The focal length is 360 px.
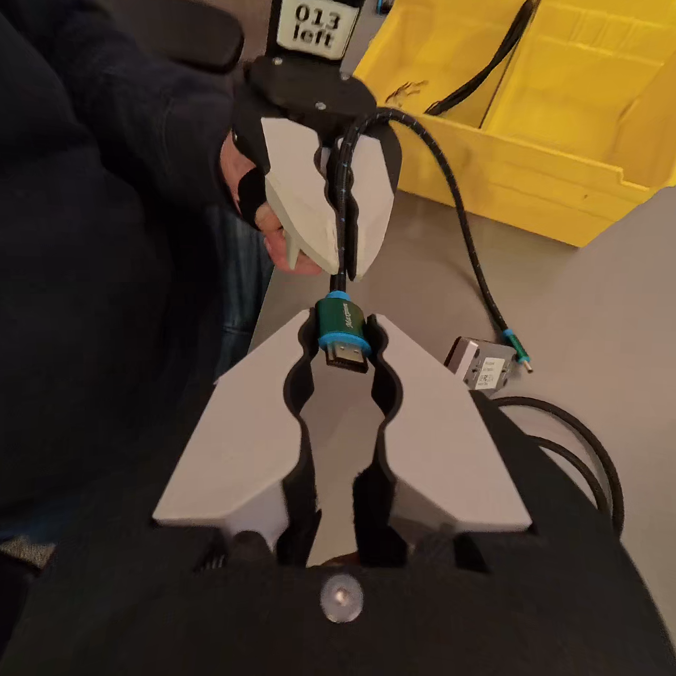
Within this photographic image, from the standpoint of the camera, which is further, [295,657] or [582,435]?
[582,435]

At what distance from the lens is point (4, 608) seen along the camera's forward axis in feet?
0.768

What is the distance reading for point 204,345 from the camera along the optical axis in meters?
0.364

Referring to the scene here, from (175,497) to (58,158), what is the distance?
0.945ft

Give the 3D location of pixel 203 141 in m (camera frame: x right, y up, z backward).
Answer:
(-0.105, 0.152, -0.289)

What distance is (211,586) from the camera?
0.049 m

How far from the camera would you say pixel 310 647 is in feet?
0.142

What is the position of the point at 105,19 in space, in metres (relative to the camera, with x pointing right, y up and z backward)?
(-0.200, 0.273, -0.323)

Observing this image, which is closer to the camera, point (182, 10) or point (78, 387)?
point (78, 387)

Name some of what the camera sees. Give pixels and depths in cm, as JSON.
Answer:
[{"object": "green plug", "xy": [341, 327], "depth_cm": 12.2}, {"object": "yellow bin", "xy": [562, 181], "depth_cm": 29.4}]

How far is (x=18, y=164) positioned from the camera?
8.88 inches

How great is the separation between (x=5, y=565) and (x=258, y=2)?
2096 millimetres

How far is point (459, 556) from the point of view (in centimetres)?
6.2

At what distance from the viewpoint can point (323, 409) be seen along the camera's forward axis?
1.066ft

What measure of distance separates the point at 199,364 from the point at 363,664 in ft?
1.143

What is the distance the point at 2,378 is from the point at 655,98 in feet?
1.852

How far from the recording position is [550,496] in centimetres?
6.6

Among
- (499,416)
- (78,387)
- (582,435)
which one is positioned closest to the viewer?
(499,416)
